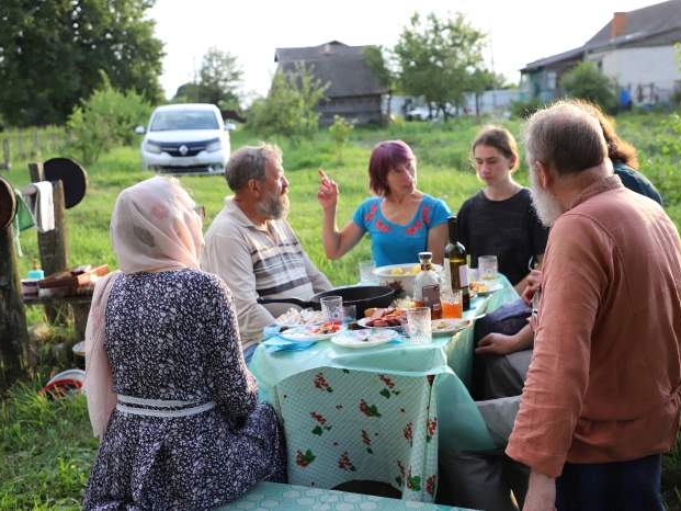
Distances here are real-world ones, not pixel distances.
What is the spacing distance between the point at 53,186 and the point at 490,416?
4.56 m

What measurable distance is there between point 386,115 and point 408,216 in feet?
133

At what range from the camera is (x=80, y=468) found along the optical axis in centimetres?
410

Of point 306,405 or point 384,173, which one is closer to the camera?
point 306,405

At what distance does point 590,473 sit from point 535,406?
35cm

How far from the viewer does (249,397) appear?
2.79m

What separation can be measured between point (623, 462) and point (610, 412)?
0.18m

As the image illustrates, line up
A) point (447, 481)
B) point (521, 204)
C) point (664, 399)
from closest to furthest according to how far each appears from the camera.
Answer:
point (664, 399), point (447, 481), point (521, 204)

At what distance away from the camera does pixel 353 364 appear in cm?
283

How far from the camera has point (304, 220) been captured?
10673 millimetres

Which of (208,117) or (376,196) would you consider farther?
(208,117)

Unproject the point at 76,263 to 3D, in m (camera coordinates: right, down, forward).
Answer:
(-3.15, 0.10, 8.52)

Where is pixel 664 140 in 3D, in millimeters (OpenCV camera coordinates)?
(3432, -1216, 7493)

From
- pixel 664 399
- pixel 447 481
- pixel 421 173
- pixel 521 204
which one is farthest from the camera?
pixel 421 173

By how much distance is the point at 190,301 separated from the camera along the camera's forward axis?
8.52ft

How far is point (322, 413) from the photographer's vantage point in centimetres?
303

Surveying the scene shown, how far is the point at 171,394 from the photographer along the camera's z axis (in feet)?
8.71

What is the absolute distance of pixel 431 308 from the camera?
3.29m

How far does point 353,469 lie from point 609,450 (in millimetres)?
1309

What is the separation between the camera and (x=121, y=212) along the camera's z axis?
8.79ft

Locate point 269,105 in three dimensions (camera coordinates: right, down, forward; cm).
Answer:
(-241, -506, 2405)

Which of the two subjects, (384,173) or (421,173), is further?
(421,173)

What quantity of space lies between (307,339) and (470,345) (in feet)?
3.11
